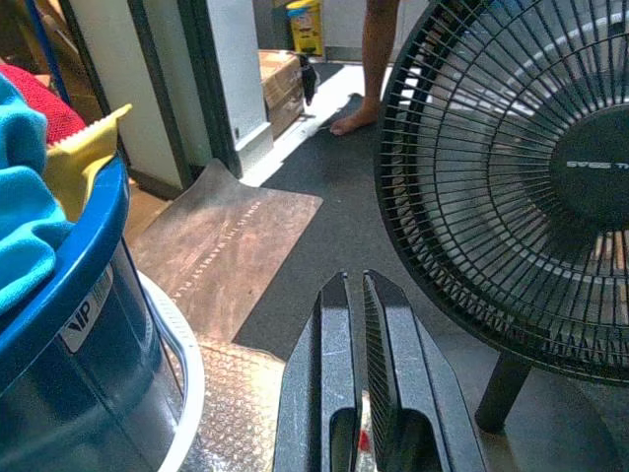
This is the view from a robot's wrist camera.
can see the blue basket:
True
